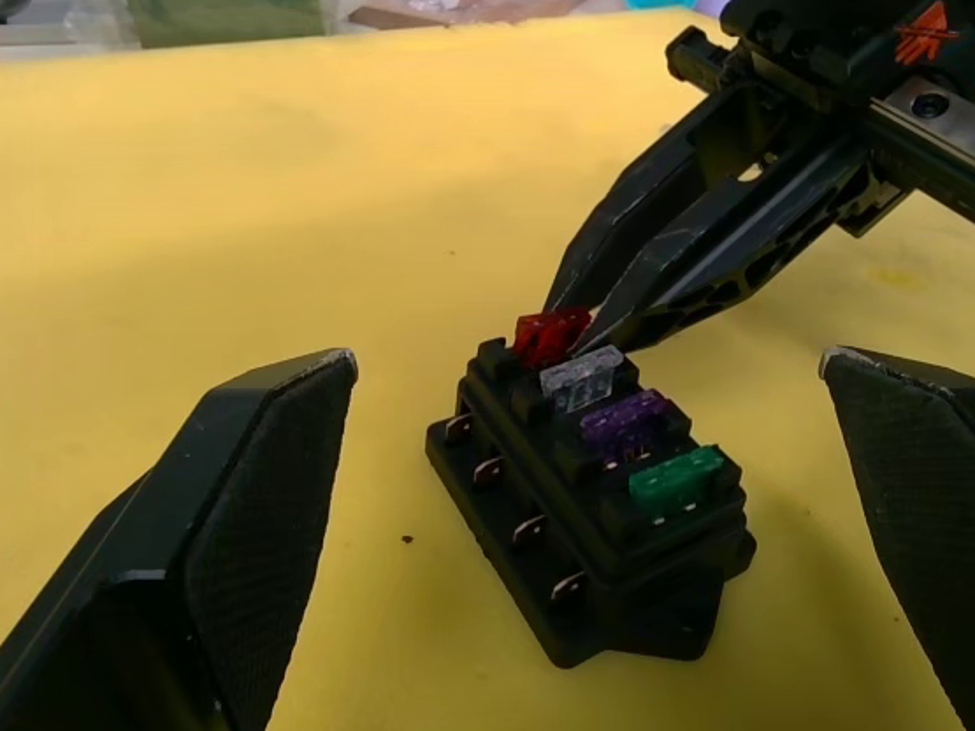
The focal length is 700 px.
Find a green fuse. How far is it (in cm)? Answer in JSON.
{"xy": [670, 489], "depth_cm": 12.9}
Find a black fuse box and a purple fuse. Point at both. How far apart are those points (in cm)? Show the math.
Black fuse box: pixel (615, 564), depth ≈ 12.5 cm
Purple fuse: pixel (619, 431), depth ≈ 14.0 cm
Gap across the image ≈ 2.2 cm
Depth gap = 14.0 − 12.5 = 1.5 cm
Straight-line distance = √(gap across the image² + depth gap²) = √(2.2² + 1.5²) = 2.7 cm
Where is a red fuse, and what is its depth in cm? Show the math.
Pixel: (545, 336)
Edge pixels: (513, 346), (582, 332)
Apparent size = √((582 − 513)² + (346 − 332)²) = 70 px
Actual size ≈ 1.6 cm
Depth = focal length × actual size ÷ apparent size = 700 × 1.6 ÷ 70 = 16.0 cm
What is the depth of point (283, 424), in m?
0.08
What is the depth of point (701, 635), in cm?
13.3
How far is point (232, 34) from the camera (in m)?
0.41
